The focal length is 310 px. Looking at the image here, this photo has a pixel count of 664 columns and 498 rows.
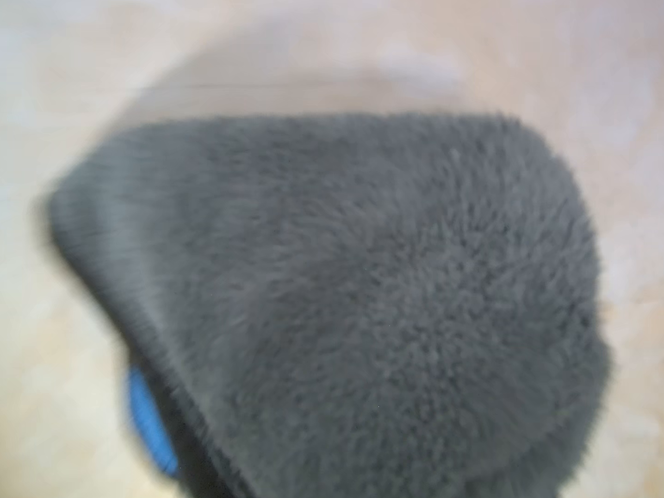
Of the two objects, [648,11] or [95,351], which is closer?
[648,11]

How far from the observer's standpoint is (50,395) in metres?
0.139

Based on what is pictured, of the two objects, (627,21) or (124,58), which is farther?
(124,58)

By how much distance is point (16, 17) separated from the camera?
0.355 feet

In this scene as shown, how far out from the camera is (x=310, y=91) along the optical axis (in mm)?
99

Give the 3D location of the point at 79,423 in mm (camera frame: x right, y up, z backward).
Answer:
(-117, -75, -140)

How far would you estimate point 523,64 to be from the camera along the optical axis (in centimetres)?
9.0

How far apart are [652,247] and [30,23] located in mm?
214

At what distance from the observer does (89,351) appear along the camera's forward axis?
0.429 feet

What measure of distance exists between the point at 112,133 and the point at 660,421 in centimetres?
20.8

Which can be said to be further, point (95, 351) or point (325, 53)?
point (95, 351)

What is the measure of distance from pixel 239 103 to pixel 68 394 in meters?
0.142

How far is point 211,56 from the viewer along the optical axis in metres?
0.101

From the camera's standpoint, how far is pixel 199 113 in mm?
105

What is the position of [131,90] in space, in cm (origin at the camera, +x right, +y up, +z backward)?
(-6.9, 5.1, -10.7)

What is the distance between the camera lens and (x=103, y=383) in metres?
0.133

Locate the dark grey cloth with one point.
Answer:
(368, 300)

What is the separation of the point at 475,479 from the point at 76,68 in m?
0.178
